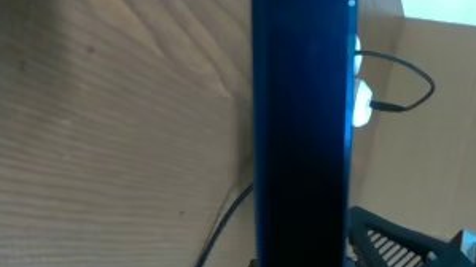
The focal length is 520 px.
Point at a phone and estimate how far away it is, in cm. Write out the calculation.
Position in the image: (304, 56)
Endpoints: (253, 103), (351, 103)
Span in the image = 351 - 253 = 98 px
Physical span ≈ 1.0 cm
Depth = focal length × physical span / span in the image = 520 × 1.0 / 98 = 5.3 cm
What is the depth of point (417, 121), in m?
1.013
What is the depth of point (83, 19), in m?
0.236
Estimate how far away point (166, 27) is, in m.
0.297
